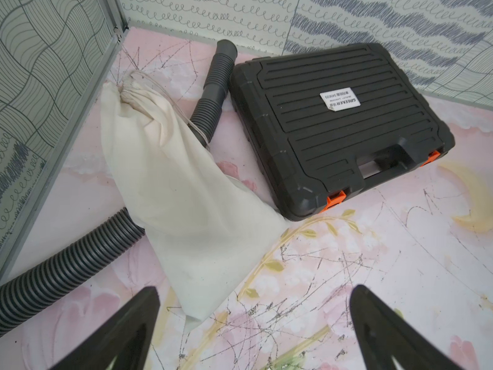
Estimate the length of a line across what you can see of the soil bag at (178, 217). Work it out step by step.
Physical size ≈ 23.7 cm
Opposite edges: (100, 138), (242, 281)
Size in pixels = sqrt((242 - 100)^2 + (281 - 138)^2) = 202 px
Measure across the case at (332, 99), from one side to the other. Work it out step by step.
Physical size ≈ 26.7 cm
Opposite edges: (311, 52), (372, 187)
Size in pixels = sqrt((372 - 311)^2 + (187 - 52)^2) = 148 px
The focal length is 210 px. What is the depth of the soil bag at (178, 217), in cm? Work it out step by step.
Depth = focal length * physical size / size in pixels = 210 * 23.7 / 202 = 24.6 cm
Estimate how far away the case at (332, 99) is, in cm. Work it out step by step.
Depth = focal length * physical size / size in pixels = 210 * 26.7 / 148 = 37.9 cm
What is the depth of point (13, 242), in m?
0.31
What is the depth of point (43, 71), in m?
0.34
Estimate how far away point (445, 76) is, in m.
0.54
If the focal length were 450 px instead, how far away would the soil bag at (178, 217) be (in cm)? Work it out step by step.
Depth = focal length * physical size / size in pixels = 450 * 23.7 / 202 = 52.8 cm
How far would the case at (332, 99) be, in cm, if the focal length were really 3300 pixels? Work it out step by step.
Depth = focal length * physical size / size in pixels = 3300 * 26.7 / 148 = 595.3 cm
